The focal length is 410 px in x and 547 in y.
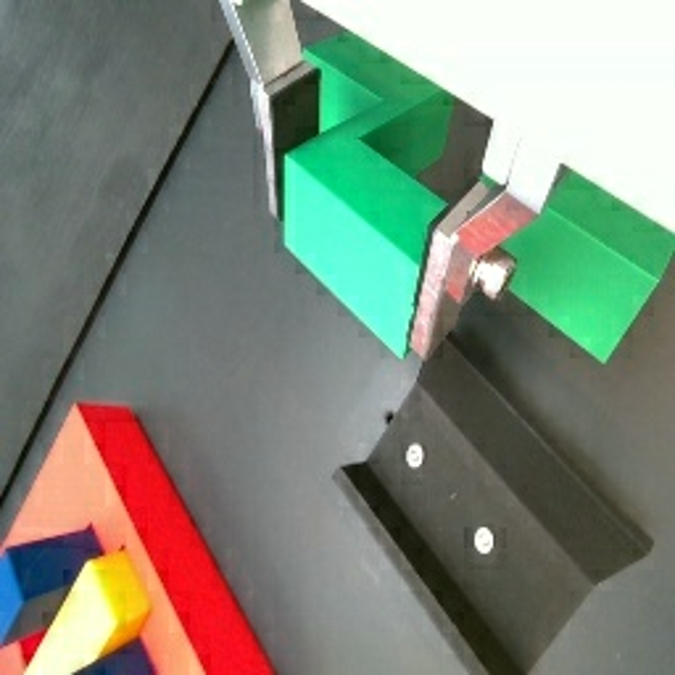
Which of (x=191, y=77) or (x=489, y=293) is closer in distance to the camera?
(x=489, y=293)

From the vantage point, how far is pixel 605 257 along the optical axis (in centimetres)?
14.5

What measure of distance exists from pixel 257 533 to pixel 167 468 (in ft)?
0.31

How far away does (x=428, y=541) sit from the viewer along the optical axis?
0.24m

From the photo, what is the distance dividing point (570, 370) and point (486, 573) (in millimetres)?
97

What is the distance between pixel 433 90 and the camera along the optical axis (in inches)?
7.75

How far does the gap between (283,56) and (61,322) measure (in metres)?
0.35

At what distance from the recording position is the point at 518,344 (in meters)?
0.24

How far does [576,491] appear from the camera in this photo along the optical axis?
19.2cm

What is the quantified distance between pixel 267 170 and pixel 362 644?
0.726 ft

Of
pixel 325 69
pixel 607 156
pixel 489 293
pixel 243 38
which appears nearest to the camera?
pixel 607 156

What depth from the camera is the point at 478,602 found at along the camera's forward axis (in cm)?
22.6

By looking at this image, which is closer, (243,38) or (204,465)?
(243,38)

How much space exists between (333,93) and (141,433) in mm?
263

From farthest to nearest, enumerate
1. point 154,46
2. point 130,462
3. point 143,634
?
point 154,46 > point 130,462 > point 143,634

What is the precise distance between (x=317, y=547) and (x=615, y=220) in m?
0.22

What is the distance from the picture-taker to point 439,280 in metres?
0.12

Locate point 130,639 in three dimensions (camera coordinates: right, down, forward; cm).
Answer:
(-12.7, 14.3, 26.0)

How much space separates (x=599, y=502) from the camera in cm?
18.4

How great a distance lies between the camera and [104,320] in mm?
395

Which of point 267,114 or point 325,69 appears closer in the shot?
point 267,114

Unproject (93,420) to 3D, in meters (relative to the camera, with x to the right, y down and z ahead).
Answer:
(-0.183, 0.047, 0.318)

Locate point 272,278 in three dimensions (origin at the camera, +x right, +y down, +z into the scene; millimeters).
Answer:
(-44, -36, 319)
